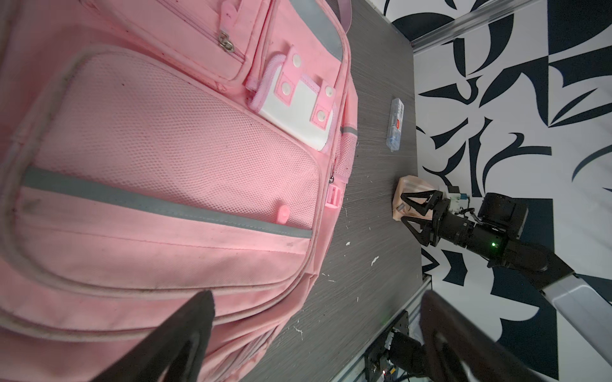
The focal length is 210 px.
Prompt: Which side edge of the image is the bag at 179,128 close to, right or left?
Response: Left.

Prompt: For someone standing behind the camera and looking the same way, is the bag at 179,128 to their right or left?
Response: Left.

